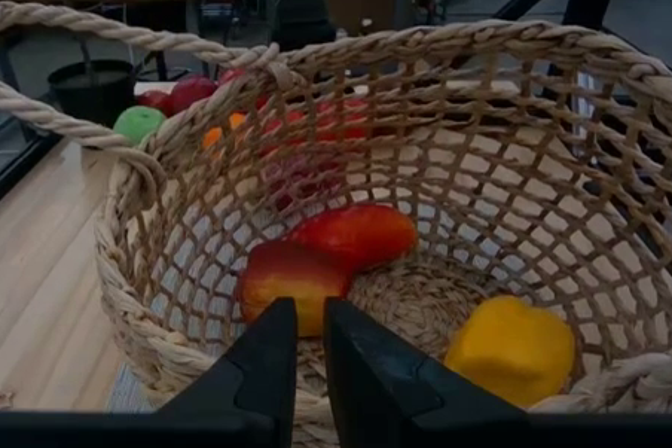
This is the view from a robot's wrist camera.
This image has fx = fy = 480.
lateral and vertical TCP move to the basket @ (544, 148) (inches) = right 6.2; up 0.3
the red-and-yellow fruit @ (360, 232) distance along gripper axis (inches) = 8.3
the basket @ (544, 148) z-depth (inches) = 11.7
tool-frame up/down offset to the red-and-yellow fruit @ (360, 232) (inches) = down 2.0
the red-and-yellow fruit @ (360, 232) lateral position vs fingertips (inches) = right 1.9
